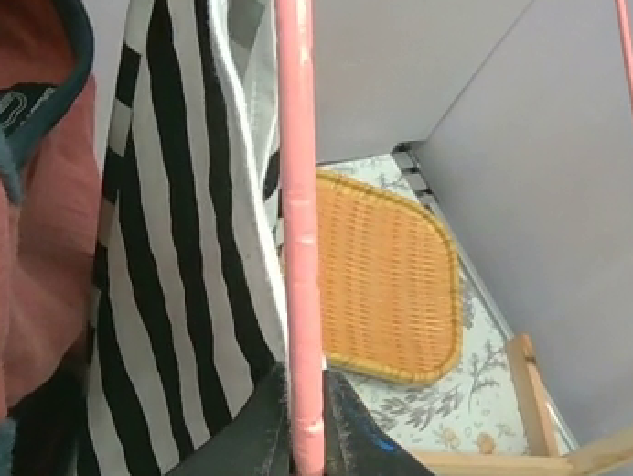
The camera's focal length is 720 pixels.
camera to point (x=504, y=383) distance pls
Give it in cm.
Answer: 66.8 cm
Between point (x=412, y=337) and point (x=385, y=101), what's the distance? Give it in cm.
Answer: 23.6 cm
Give the depth of point (x=302, y=313) relative to the camera. Give it in cm.
Answer: 11.6 cm
From where the camera stands, is point (x=335, y=44) or point (x=385, y=101) closer?
Answer: point (x=335, y=44)
From where this photo was taken, how far away is point (x=412, y=337)? Give it in cm.
Answer: 63.6 cm
